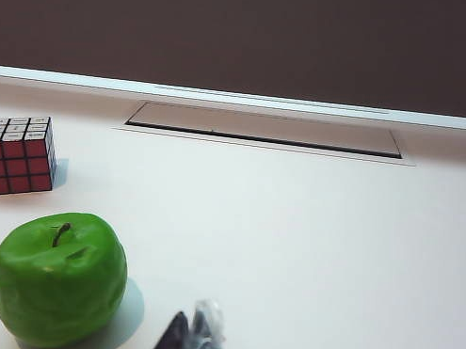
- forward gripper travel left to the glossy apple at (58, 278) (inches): 4.1
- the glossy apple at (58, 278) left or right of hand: left
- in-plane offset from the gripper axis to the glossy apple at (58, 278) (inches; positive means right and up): [-3.5, -4.0]
